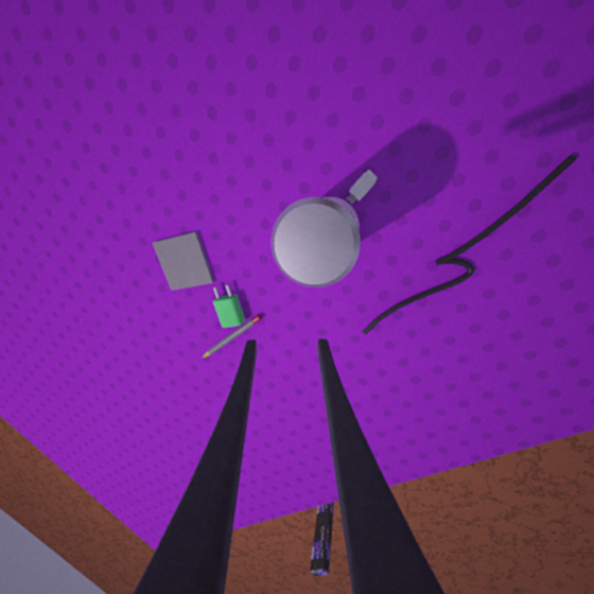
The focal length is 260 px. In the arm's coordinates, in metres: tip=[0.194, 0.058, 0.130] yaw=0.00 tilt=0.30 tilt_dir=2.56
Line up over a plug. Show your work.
Plug: at (362, 186)
Spot straight below the gripper: (317, 281)
Error right in the picture ≈ 0.028 m
Error up in the picture ≈ 0.071 m
Picture right, in the arm's axes = (cos(yaw), sin(yaw)) = (cos(0.00), sin(0.00)) = (1.000, 0.000)
Picture up, in the arm's axes = (-sin(yaw), cos(yaw)) = (0.000, 1.000)
Move = error right × picture right + error up × picture up = 0.028 × (1.000, 0.000) + 0.071 × (0.000, 1.000) = (0.028, 0.071) m
Target = tip + move = (0.194, 0.058) + (0.028, 0.071) = (0.222, 0.129) m
Distance to move = √(0.028² + 0.071²) = 0.076 m
Lined up already (within 0.02 m)? 0.076 ≥ 0.02, so no
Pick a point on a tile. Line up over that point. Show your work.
Tile: at (184, 261)
Spot straight below the gripper: (317, 281)
Error right in the picture ≈ -0.197 m
Error up in the picture ≈ -0.024 m, after correcting for the viewing angle (in raw pixels, the point is above the landing spot)
Picture right, in the arm's axes = (cos(yaw), sin(yaw)) = (cos(0.00), sin(0.00)) = (1.000, 0.000)
Picture up, in the arm's axes = (-sin(yaw), cos(yaw)) = (0.000, 1.000)
Move = error right × picture right + error up × picture up = -0.197 × (1.000, 0.000) + (-0.024) × (0.000, 1.000) = (-0.197, -0.024) m
Target = tip + move = (0.194, 0.058) + (-0.197, -0.024) = (-0.003, 0.034) m
Distance to move = √((-0.197)² + (-0.024)²) = 0.198 m
Lined up already (within 0.02 m)? 0.198 ≥ 0.02, so no
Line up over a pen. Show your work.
Pen: at (233, 335)
Spot straight below the gripper: (317, 281)
Error right in the picture ≈ -0.132 m
Error up in the picture ≈ -0.128 m
Picture right, in the arm's axes = (cos(yaw), sin(yaw)) = (cos(0.00), sin(0.00)) = (1.000, 0.000)
Picture up, in the arm's axes = (-sin(yaw), cos(yaw)) = (0.000, 1.000)
Move = error right × picture right + error up × picture up = -0.132 × (1.000, 0.000) + (-0.128) × (0.000, 1.000) = (-0.132, -0.128) m
Target = tip + move = (0.194, 0.058) + (-0.132, -0.128) = (0.062, -0.070) m
Distance to move = √((-0.132)² + (-0.128)²) = 0.184 m
Lined up already (within 0.02 m)? 0.184 ≥ 0.02, so no
